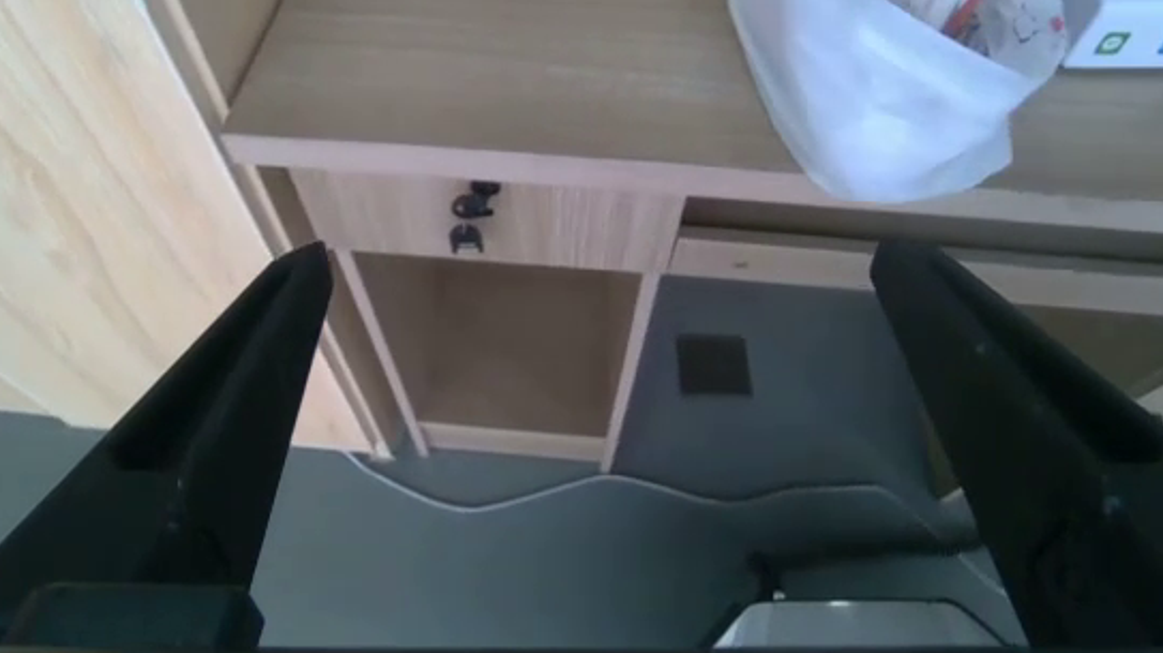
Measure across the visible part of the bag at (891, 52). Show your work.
Actual size: about 18.9 cm
Edges: (741, 39), (1054, 67)
Apparent size = sqrt((1054 - 741)^2 + (67 - 39)^2) = 314 px
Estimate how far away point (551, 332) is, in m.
1.084
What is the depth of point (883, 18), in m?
0.369
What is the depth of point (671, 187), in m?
0.480
